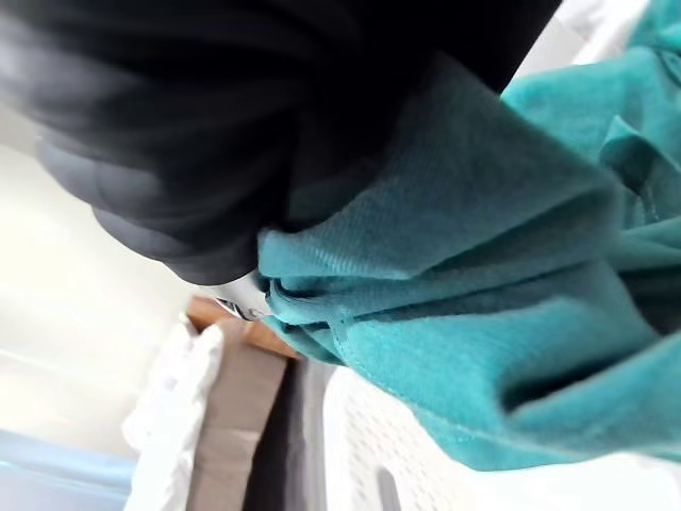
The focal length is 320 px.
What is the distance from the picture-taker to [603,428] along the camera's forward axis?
0.065 metres

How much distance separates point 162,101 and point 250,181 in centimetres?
2.3

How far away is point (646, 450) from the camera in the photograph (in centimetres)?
6.4

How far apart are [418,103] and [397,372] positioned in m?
0.059

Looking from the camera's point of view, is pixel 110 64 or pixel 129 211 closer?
pixel 110 64

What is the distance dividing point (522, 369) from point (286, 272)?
57 millimetres

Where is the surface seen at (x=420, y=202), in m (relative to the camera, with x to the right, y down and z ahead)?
(0.018, -0.013, 0.065)

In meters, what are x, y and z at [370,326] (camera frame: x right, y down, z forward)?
(0.009, 0.014, 0.078)

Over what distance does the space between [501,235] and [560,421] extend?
1.63 inches

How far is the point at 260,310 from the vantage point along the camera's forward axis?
11.2 centimetres

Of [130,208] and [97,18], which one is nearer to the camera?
[97,18]

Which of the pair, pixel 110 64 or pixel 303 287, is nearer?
pixel 110 64

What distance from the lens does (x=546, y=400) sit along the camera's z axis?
0.070m

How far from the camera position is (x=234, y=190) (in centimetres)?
6.8

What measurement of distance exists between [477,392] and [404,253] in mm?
36

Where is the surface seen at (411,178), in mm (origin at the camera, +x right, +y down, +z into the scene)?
(15, -17, 63)

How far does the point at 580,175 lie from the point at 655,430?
4.9 cm

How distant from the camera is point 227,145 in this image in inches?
2.22

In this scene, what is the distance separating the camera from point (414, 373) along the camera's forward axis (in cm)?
7.9

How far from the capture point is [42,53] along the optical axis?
0.038m

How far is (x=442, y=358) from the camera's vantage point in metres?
0.077
